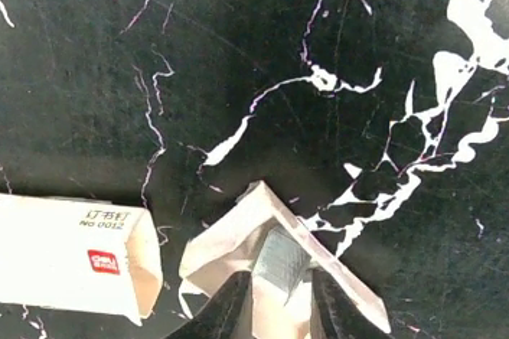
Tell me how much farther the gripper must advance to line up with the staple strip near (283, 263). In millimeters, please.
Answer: 6 mm.
